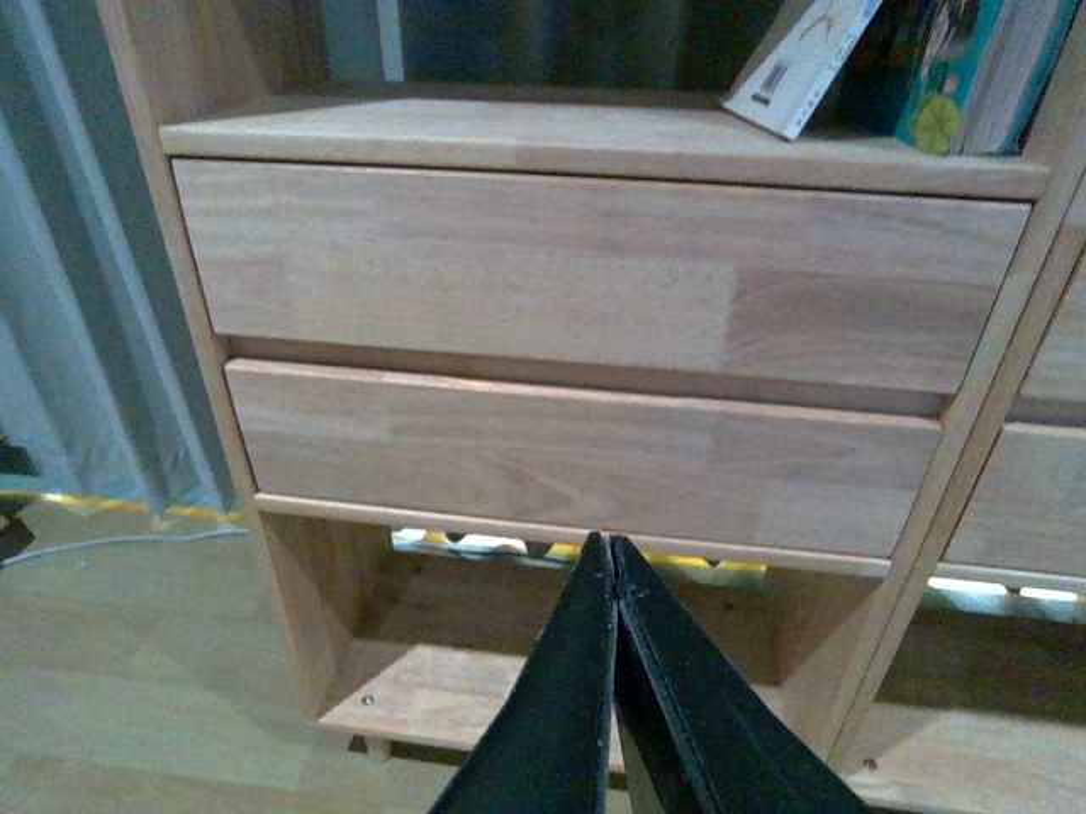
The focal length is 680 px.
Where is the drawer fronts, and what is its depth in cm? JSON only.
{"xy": [577, 272], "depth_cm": 45.0}
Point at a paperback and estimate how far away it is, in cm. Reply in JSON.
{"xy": [801, 68], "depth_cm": 44.4}
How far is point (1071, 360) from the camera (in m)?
0.44
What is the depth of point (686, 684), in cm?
6.9
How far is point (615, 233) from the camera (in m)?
0.43
